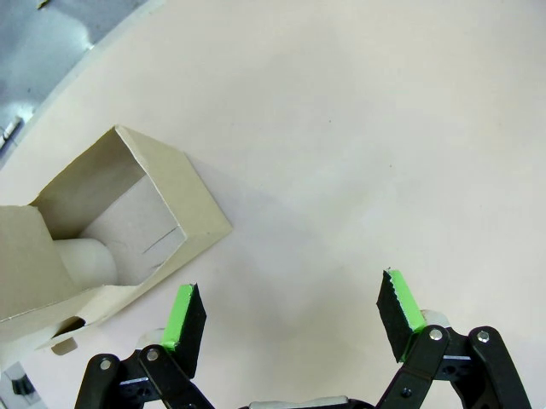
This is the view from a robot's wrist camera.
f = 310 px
How far do you reckon the brown cardboard carrier located at (163,192) is from the point at (76,166)? Give it in cm. Answer in JSON.
Answer:
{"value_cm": 7.0}
Guess how far the point at (76,166) is from the lens. Give it in cm. Answer in JSON.
Answer:
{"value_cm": 17.1}
need distance the point at (515,165) to the point at (409,56)
Give it in cm. Answer in JSON.
Answer:
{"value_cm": 13.4}
The brown cardboard carrier located at (163,192) — depth? Give it in cm. Answer in JSON.
Answer:
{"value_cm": 16.2}
Judging from the image, how far is the point at (378,348) from the point at (508,262)? Give it in cm. Answer in JSON.
Answer:
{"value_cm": 13.5}
What's the z-distance of the point at (378,348) from the camera? Give it in cm. Answer in JSON.
Answer:
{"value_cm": 22.1}
